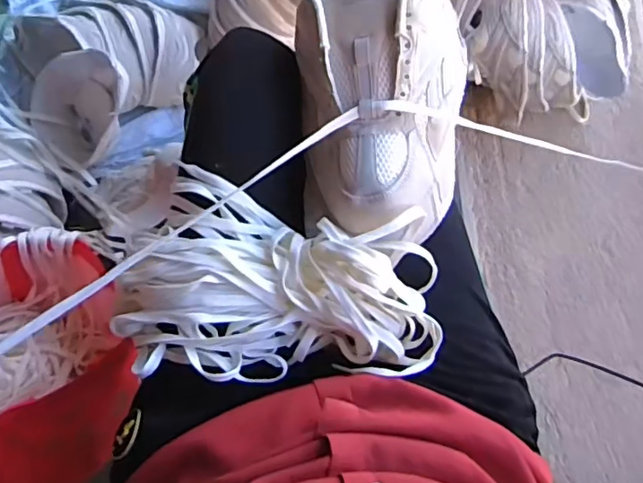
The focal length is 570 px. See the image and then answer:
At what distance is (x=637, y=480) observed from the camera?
0.887 m

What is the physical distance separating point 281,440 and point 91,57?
2.020ft

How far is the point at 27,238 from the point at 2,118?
263 millimetres

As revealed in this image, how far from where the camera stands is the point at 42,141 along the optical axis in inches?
34.78

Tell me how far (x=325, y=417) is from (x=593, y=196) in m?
0.735

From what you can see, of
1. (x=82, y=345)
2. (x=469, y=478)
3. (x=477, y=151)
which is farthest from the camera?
(x=477, y=151)

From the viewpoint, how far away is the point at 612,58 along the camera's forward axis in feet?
2.789

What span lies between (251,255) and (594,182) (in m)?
0.716

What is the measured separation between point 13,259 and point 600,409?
872 mm

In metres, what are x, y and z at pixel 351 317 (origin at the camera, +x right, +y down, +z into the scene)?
(0.022, 0.055, 0.413)

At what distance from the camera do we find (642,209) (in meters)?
0.940

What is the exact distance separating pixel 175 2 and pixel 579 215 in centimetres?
75.4

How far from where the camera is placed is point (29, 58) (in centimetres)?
92.1

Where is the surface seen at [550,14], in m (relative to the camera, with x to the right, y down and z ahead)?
(0.323, -0.320, 0.811)

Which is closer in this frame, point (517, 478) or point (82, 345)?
point (517, 478)

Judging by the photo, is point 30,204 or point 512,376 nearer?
point 512,376

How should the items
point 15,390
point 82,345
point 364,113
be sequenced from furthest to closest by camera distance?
point 82,345, point 15,390, point 364,113

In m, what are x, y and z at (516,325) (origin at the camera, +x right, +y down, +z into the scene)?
(0.316, 0.136, 0.933)

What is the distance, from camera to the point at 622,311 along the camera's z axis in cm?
92.5

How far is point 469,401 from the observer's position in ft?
1.448

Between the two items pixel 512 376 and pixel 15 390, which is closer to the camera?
pixel 512 376

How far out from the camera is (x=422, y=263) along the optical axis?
1.469ft

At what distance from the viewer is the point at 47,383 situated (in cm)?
70.1
